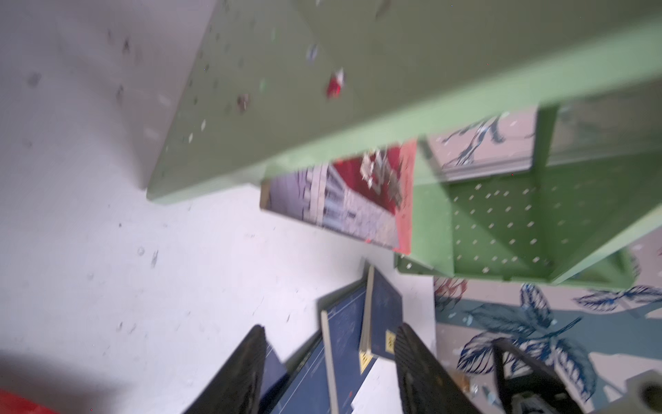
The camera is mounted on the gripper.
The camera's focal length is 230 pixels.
**What's the planar correction from the current tool axis to the navy book located at (348, 365)? Use m. Answer in JSON. Positive means left and up.**
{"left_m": -0.026, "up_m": -0.257}

**Give the depth of the navy book located at (348, 365) relative to the camera. Use m. Answer in JSON.**
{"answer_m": 0.333}

